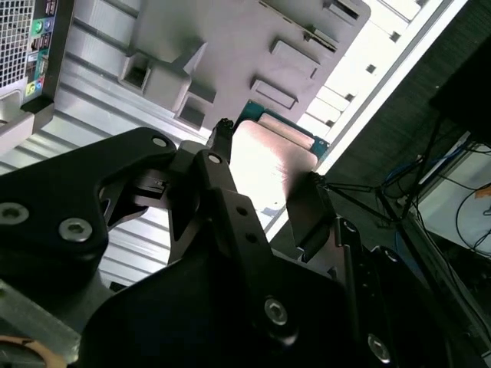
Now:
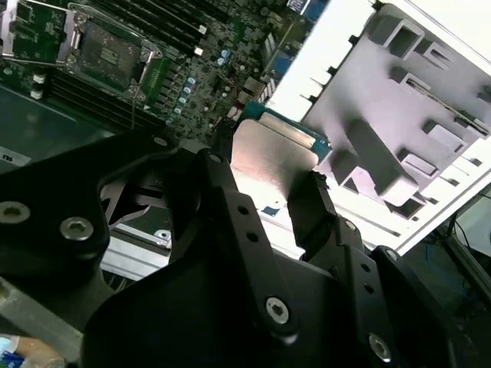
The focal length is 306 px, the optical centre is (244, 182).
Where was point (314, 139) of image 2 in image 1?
moved
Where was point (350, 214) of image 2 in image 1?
hidden
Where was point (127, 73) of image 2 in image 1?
out of view
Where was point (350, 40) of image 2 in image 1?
out of view
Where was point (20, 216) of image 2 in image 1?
on the gripper
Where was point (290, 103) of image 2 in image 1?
out of view
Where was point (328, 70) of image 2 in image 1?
out of view
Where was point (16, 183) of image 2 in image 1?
on the gripper
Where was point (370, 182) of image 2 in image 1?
hidden
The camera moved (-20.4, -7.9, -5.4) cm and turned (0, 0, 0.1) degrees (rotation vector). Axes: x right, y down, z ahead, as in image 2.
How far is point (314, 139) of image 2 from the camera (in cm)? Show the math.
Same point in image 1: it moved, so can't triangulate
Depth ≈ 14.1 cm
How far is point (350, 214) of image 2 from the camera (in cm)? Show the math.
Same point in image 1: hidden, so can't triangulate
Depth ≈ 48.7 cm
